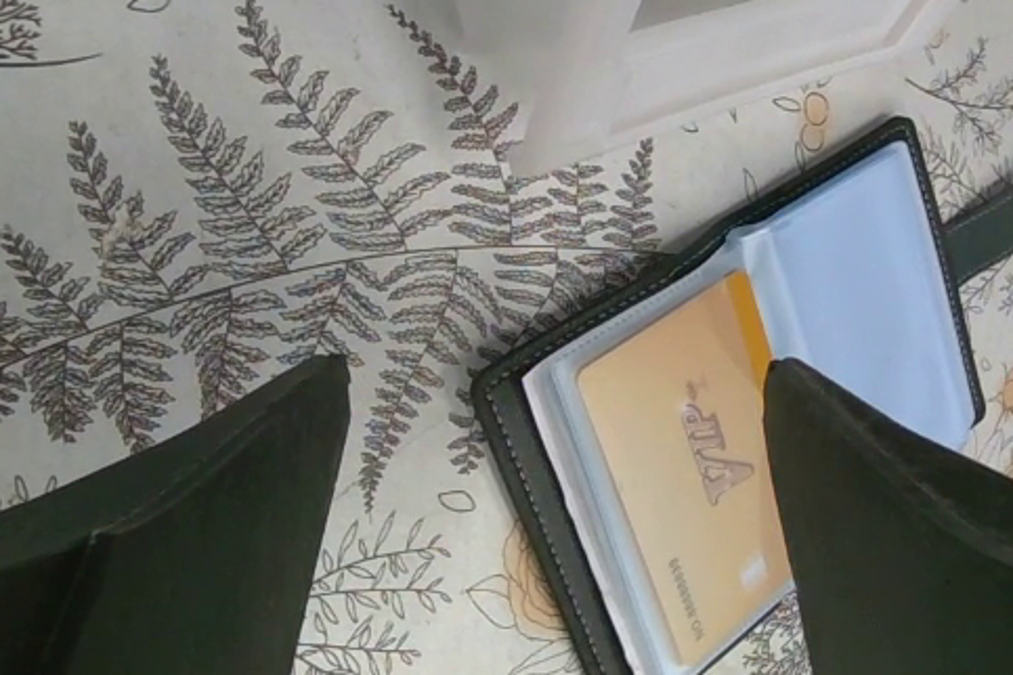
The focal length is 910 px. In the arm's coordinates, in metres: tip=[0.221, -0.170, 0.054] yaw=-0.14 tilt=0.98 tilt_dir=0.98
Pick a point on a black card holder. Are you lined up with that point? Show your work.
Black card holder: pixel (995, 229)
Going straight down, the gripper lands at: (434, 343)
Gap right in the picture ≈ 0.196 m
Gap up in the picture ≈ 0.026 m
Picture right, in the arm's axes = (cos(yaw), sin(yaw)) = (cos(-0.14), sin(-0.14)) = (0.990, -0.140)
Picture up, in the arm's axes = (-sin(yaw), cos(yaw)) = (0.140, 0.990)
Move = gap right · picture right + gap up · picture up = 0.196 · (0.990, -0.140) + 0.026 · (0.140, 0.990) = (0.198, -0.002) m
New position = tip + move = (0.221, -0.170) + (0.198, -0.002) = (0.419, -0.172) m
Length of the move = √(0.198² + (-0.002)²) = 0.198 m
Lined up (within 0.02 m)? 0.198 ≥ 0.02, so no
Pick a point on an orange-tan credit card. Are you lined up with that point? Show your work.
Orange-tan credit card: pixel (674, 386)
Going straight down, the gripper lands at: (434, 343)
Gap right in the picture ≈ 0.055 m
Gap up in the picture ≈ -0.012 m
Picture right, in the arm's axes = (cos(yaw), sin(yaw)) = (cos(-0.14), sin(-0.14)) = (0.990, -0.140)
Picture up, in the arm's axes = (-sin(yaw), cos(yaw)) = (0.140, 0.990)
Move = gap right · picture right + gap up · picture up = 0.055 · (0.990, -0.140) + (-0.012) · (0.140, 0.990) = (0.053, -0.020) m
New position = tip + move = (0.221, -0.170) + (0.053, -0.020) = (0.274, -0.190) m
Length of the move = √(0.053² + (-0.020)²) = 0.057 m
Lined up (within 0.02 m)? 0.057 ≥ 0.02, so no
